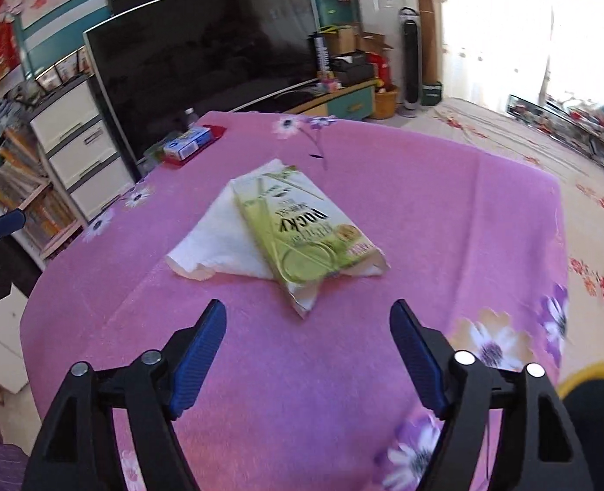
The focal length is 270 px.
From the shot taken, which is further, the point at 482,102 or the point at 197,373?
the point at 482,102

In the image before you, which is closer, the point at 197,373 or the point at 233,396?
the point at 197,373

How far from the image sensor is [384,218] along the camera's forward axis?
9.67 inches

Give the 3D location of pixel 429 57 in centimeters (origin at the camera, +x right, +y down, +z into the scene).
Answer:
(113.8, -167.5, 176.0)

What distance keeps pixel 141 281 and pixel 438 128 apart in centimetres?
170.6

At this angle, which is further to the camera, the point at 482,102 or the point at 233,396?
the point at 482,102

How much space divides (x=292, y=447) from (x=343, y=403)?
4.3cm

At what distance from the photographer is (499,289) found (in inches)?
6.75

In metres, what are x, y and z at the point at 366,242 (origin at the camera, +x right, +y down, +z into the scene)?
(0.050, -0.002, 0.207)

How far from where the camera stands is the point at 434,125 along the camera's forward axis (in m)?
1.44

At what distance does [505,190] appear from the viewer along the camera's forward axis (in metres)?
0.22

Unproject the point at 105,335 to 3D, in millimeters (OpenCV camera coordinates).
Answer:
(-196, 92, 205)

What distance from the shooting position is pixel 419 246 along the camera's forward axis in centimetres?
21.7

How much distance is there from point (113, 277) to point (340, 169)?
30.0 centimetres

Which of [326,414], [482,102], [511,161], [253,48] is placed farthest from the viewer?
[482,102]

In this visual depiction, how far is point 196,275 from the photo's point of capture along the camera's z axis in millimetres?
229

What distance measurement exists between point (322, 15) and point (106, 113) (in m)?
1.78

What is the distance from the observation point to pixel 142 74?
99.5 centimetres

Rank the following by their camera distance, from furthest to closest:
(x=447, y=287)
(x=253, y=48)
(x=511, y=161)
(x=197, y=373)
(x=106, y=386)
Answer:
(x=253, y=48) → (x=511, y=161) → (x=447, y=287) → (x=197, y=373) → (x=106, y=386)

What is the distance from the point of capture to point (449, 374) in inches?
2.51

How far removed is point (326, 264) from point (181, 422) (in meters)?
0.16

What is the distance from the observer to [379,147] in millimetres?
309

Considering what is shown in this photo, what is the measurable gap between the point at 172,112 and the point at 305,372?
1.52 m
